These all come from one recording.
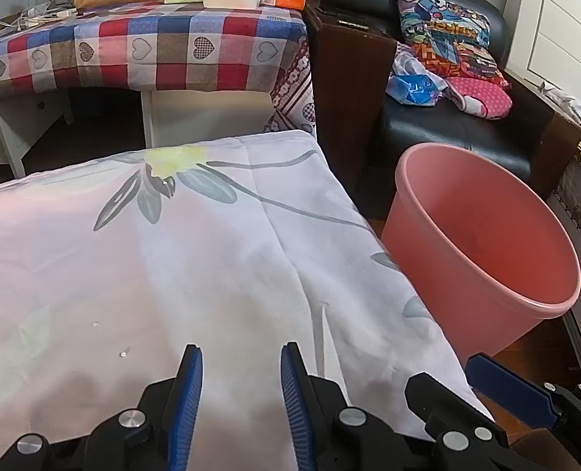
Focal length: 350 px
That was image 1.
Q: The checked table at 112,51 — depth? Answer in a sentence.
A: The checked table at 112,51 appears at a camera distance of 68 cm.
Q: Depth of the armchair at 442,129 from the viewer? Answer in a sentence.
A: The armchair at 442,129 appears at a camera distance of 84 cm.
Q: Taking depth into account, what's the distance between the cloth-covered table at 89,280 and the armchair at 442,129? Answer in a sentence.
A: The Euclidean distance from the cloth-covered table at 89,280 to the armchair at 442,129 measures 90 cm.
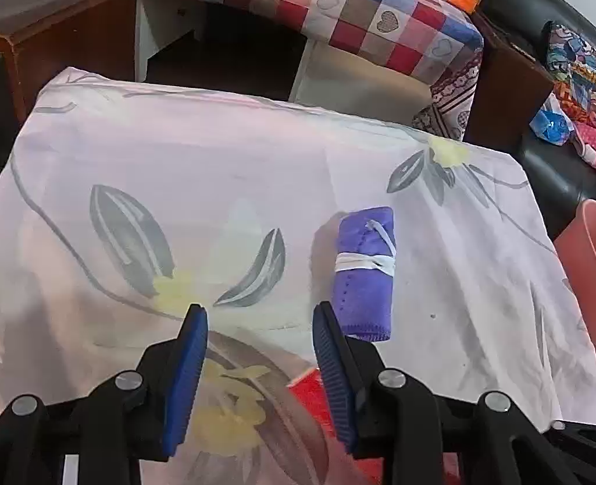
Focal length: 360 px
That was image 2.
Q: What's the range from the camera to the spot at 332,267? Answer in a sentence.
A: Looking through the camera, the spot at 332,267 is about 23 cm away.
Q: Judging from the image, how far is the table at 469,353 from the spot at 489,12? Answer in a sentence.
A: As the crow flies, the table at 469,353 to the spot at 489,12 is 131 cm.
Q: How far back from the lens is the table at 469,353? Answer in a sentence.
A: Seen from the camera, the table at 469,353 lies at a depth of 23 cm.
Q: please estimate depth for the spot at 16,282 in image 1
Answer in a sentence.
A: As far as I can tell, the spot at 16,282 in image 1 is 19 cm from the camera.
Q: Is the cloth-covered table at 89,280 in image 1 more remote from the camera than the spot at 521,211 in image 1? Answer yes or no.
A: No.
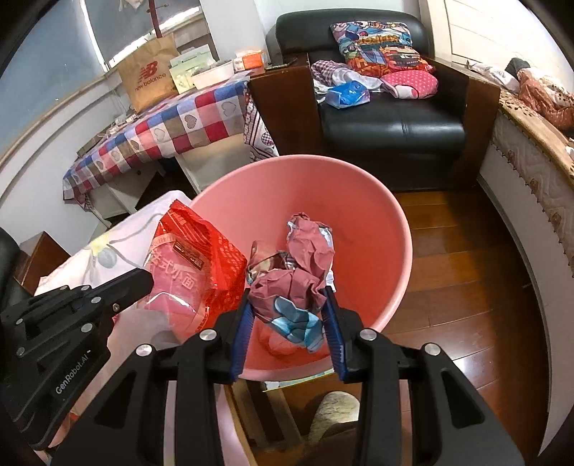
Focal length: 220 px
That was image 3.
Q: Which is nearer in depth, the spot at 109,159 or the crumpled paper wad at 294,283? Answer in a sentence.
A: Looking at the spot at 109,159 and the crumpled paper wad at 294,283, what sits nearer the lens is the crumpled paper wad at 294,283.
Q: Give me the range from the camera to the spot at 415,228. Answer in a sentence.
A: The distance from the camera to the spot at 415,228 is 73 cm.
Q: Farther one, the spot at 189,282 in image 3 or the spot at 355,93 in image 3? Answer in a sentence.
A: Of the spot at 189,282 in image 3 and the spot at 355,93 in image 3, the more distant from the viewpoint is the spot at 355,93 in image 3.
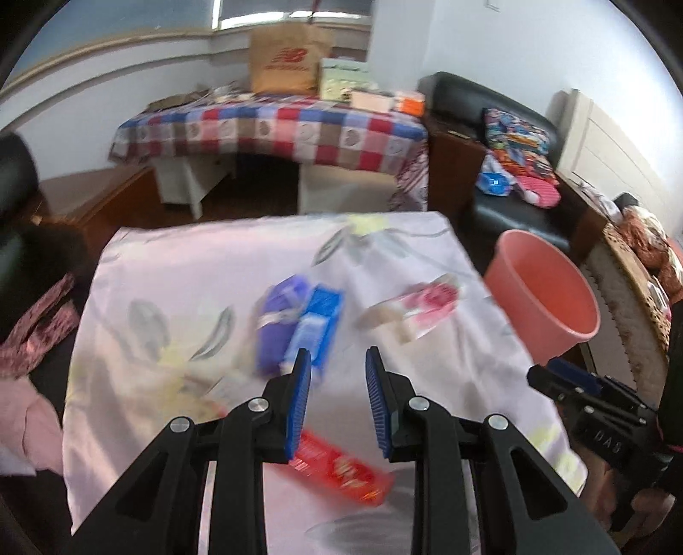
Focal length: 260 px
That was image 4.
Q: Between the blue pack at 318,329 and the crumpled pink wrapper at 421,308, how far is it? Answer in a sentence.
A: The direct distance between the crumpled pink wrapper at 421,308 and the blue pack at 318,329 works out to 11 cm.
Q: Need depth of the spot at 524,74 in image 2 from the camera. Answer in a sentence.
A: The range from the camera to the spot at 524,74 in image 2 is 66 cm.
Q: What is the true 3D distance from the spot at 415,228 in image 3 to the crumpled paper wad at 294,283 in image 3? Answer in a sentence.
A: The actual distance between the spot at 415,228 in image 3 and the crumpled paper wad at 294,283 in image 3 is close to 78 cm.
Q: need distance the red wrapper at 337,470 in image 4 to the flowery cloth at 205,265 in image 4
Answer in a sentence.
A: Measured point to point, the red wrapper at 337,470 in image 4 and the flowery cloth at 205,265 in image 4 are 26 cm apart.
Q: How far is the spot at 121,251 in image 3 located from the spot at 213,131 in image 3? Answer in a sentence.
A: From the spot at 121,251 in image 3 to the spot at 213,131 in image 3 it is 61 cm.
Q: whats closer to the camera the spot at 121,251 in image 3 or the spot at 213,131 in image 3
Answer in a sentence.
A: Weighing the spot at 121,251 in image 3 against the spot at 213,131 in image 3 for camera distance, the nearer is the spot at 121,251 in image 3.
